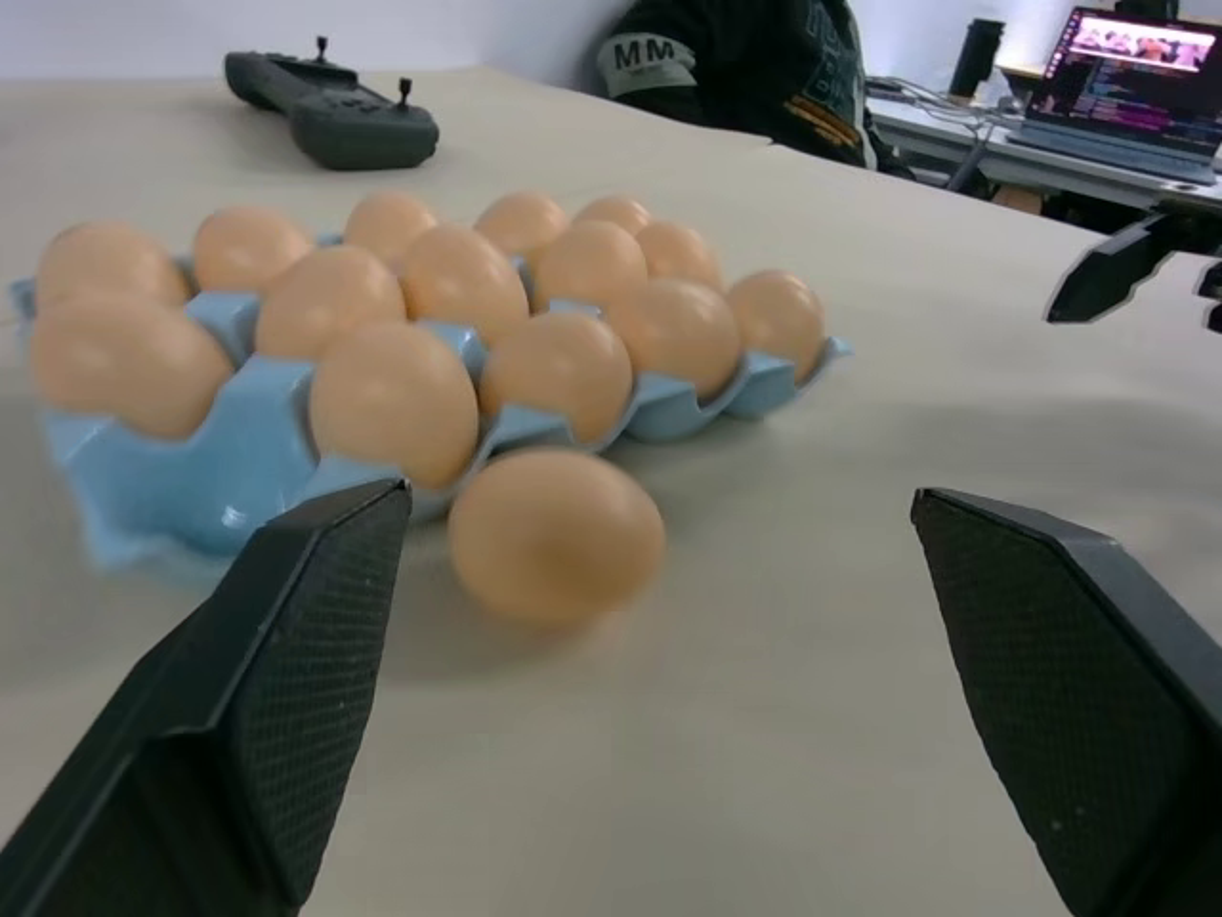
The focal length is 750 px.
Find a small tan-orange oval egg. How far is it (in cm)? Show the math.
Location: (392, 392)
Opposite edges: (317, 370), (478, 428)
Apparent size = sqrt((478 - 317)**2 + (428 - 370)**2) = 171 px
Actual size ~ 4.0 cm
Depth = focal length * actual size / apparent size = 750 * 4.0 / 171 = 17.5 cm
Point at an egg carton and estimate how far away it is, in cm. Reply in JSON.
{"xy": [176, 507], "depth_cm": 16.9}
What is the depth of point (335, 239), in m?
0.265
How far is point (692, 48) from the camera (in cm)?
95.5
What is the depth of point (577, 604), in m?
0.161
